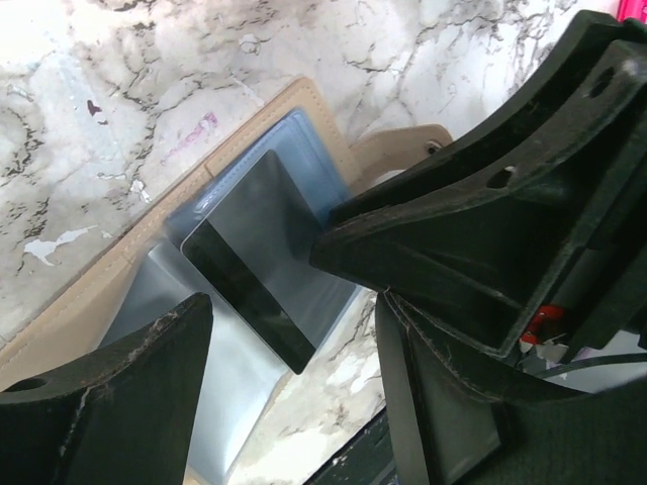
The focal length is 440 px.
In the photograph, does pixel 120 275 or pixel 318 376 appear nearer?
pixel 120 275

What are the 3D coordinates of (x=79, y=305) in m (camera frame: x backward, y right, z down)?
(-0.143, -0.081, 0.021)

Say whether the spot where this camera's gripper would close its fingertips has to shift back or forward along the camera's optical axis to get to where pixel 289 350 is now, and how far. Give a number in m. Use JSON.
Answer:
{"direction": "forward", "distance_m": 0.043}

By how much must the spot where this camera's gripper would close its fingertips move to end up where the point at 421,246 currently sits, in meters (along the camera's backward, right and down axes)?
(-0.006, 0.044, -0.019)

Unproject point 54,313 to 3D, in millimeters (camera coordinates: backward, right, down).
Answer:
(-138, -87, 23)

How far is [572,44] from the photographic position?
13.8 cm

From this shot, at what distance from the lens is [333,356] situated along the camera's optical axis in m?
0.229

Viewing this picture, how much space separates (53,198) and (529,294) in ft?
0.499

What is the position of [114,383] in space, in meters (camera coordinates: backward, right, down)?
(-0.074, -0.036, 0.024)

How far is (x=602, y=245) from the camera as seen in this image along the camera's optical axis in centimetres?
12.4

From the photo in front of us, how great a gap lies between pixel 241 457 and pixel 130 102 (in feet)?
0.528

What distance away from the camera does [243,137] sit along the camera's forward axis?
0.166 m

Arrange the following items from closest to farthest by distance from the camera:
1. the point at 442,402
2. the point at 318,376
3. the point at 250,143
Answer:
the point at 442,402 → the point at 250,143 → the point at 318,376

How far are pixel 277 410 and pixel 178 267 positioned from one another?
0.095 meters

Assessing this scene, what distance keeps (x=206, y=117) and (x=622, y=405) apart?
150mm

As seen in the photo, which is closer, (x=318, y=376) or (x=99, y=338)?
(x=99, y=338)

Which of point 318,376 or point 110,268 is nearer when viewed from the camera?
point 110,268

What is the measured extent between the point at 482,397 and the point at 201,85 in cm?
13.8

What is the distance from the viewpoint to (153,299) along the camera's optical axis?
0.156 meters

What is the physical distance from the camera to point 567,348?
5.63 inches

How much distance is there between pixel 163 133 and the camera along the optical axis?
0.490 ft

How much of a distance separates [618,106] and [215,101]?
4.86 inches

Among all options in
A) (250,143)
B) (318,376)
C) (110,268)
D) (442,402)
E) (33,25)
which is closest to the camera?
(442,402)

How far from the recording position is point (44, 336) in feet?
0.453

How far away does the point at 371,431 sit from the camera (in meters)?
0.268

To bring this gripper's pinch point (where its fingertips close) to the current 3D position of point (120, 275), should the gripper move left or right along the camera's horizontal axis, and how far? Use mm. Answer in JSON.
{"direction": "left", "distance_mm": 61}

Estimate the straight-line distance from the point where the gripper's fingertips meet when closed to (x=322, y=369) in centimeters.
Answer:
9.1
